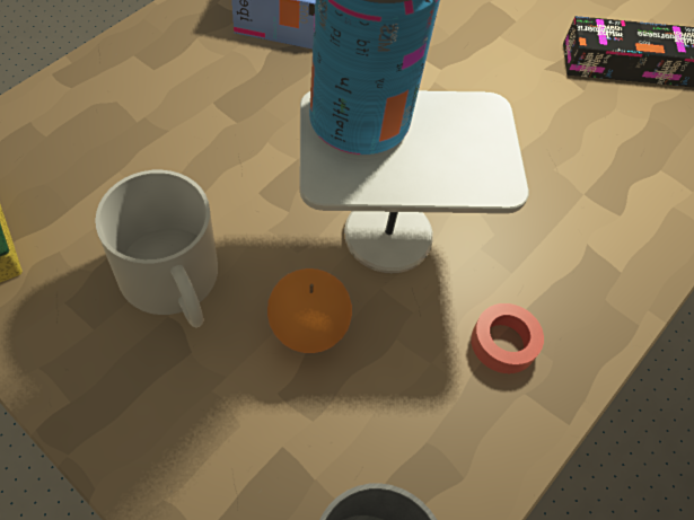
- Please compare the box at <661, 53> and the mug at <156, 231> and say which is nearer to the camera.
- The mug.
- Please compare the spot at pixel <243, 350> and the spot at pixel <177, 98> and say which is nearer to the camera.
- The spot at pixel <243, 350>.
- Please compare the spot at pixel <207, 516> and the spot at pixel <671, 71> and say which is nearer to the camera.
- The spot at pixel <207, 516>.
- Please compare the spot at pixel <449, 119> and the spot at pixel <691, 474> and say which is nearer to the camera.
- The spot at pixel <449, 119>.
